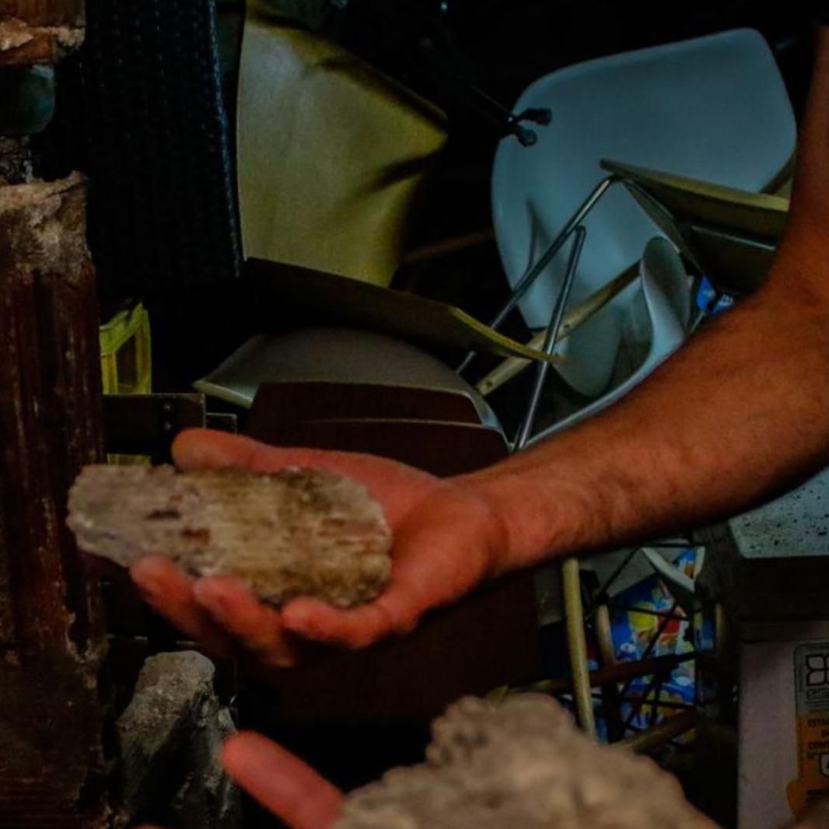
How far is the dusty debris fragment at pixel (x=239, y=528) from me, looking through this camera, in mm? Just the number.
782
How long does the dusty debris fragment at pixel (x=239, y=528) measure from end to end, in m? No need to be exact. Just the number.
0.13
